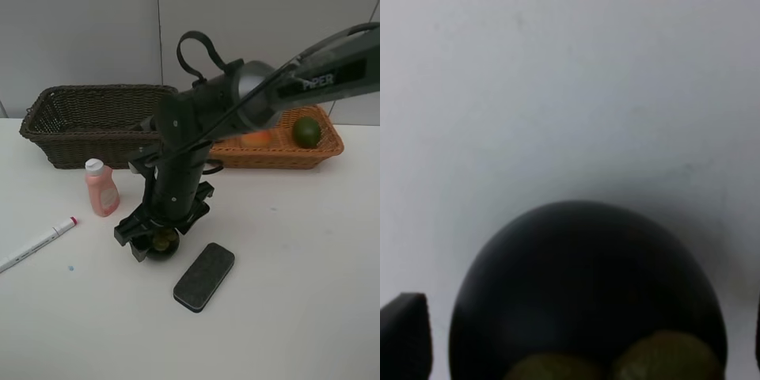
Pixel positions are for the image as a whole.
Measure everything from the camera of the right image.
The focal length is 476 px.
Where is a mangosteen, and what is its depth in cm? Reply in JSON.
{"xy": [586, 276], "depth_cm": 9.2}
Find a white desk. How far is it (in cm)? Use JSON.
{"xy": [562, 94], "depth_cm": 13.1}
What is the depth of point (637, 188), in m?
0.13
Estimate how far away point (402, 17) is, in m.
0.13
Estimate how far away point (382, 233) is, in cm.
14.7
